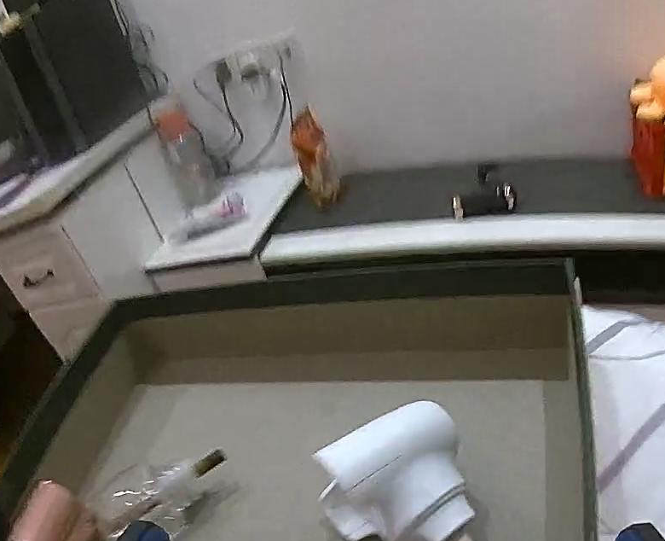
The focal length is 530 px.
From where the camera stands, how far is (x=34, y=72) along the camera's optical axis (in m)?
1.00

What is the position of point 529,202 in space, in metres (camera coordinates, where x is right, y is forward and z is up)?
(0.387, 1.004, 0.147)

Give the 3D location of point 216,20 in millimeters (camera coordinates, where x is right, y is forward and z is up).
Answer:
(-293, 1187, 630)

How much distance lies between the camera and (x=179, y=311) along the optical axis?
0.32m

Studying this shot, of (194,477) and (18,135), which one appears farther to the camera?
(18,135)

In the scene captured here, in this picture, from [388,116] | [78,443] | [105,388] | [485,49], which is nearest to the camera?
[78,443]

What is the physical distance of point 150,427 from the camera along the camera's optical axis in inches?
11.75

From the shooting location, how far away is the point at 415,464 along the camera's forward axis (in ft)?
0.58

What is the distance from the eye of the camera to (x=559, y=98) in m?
1.08

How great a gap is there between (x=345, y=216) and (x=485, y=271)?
0.91 m

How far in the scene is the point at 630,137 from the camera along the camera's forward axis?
1061mm

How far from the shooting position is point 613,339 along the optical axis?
0.836 feet

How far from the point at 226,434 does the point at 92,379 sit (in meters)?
0.10

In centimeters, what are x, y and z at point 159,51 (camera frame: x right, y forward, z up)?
(-46.5, 127.2, 59.9)

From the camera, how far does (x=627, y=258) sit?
33.65 inches

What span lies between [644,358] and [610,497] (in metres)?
0.09

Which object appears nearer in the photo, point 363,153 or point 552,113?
point 552,113

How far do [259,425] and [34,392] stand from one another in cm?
183.8

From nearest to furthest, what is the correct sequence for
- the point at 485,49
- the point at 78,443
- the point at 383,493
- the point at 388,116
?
the point at 383,493, the point at 78,443, the point at 485,49, the point at 388,116

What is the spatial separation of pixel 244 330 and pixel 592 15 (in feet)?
3.47

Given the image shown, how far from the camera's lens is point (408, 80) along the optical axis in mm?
1162

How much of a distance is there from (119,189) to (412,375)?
3.426ft

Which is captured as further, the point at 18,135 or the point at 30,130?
the point at 18,135
